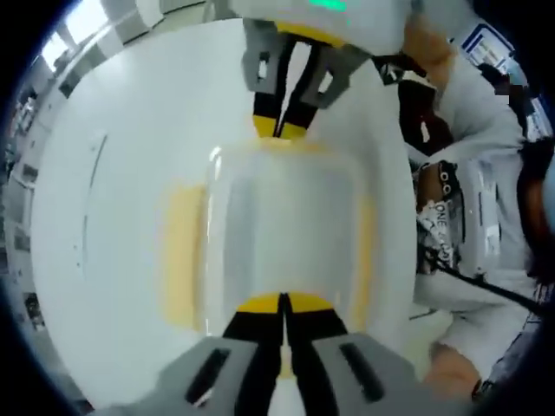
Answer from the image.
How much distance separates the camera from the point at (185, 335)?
Its depth is about 169 millimetres.
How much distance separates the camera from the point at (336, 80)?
Its depth is about 95 millimetres.
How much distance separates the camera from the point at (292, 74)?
Its depth is about 251 millimetres.
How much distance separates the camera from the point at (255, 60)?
Its depth is about 90 millimetres.
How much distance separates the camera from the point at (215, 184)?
Its depth is about 209 millimetres.
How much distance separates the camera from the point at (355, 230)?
Its depth is about 211 millimetres.
